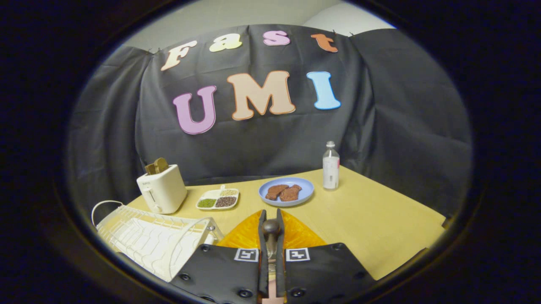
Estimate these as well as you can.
**Of the spot at pixel 320,117 and the spot at pixel 359,215, which lies nearer to the camera?**
the spot at pixel 359,215

**The spot at pixel 312,78 — depth in metres?**
0.752 meters

**Determine whether the spot at pixel 271,124 is positioned at a distance of less than 1 meter from the camera. (yes/no)**
yes

